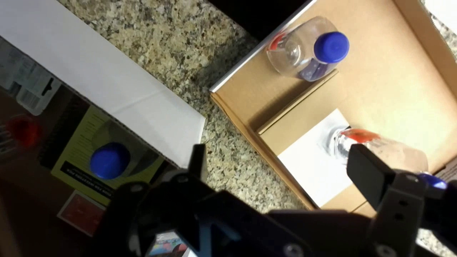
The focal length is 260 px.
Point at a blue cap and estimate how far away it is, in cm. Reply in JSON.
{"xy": [332, 42], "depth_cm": 25.1}
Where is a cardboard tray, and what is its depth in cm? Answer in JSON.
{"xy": [392, 90], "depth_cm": 45.3}
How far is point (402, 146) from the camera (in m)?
0.329
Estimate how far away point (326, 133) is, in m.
0.439
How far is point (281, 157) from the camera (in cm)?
44.3
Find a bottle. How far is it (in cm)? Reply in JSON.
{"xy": [307, 50], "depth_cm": 28.9}
